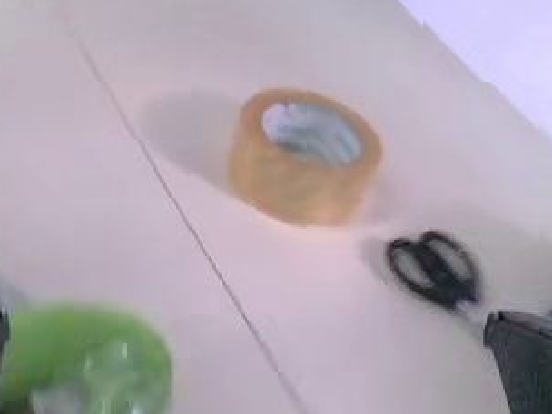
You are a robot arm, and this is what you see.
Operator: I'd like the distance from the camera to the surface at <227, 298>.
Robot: 438 mm
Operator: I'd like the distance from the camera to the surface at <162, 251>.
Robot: 453 mm
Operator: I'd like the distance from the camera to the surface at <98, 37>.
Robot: 625 mm
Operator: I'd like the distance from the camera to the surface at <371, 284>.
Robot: 483 mm
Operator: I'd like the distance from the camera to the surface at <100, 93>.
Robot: 559 mm
